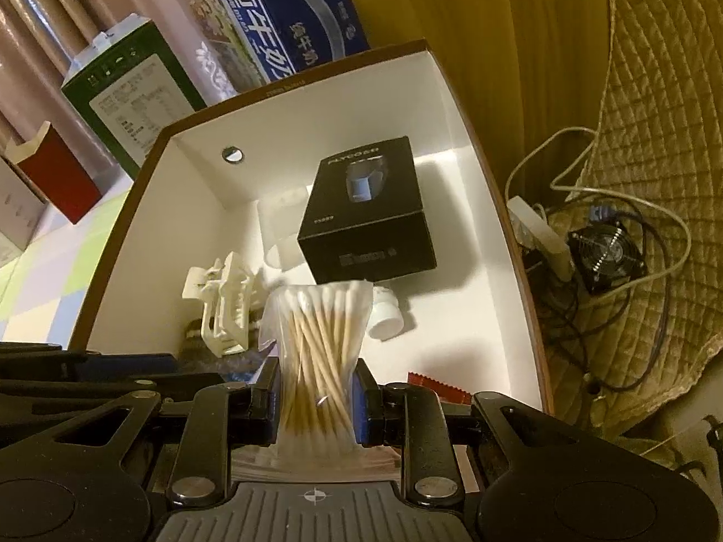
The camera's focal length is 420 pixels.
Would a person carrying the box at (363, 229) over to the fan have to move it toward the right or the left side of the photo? Right.
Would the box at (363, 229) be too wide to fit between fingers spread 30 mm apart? Yes.
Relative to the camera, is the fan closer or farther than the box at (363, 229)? Farther.
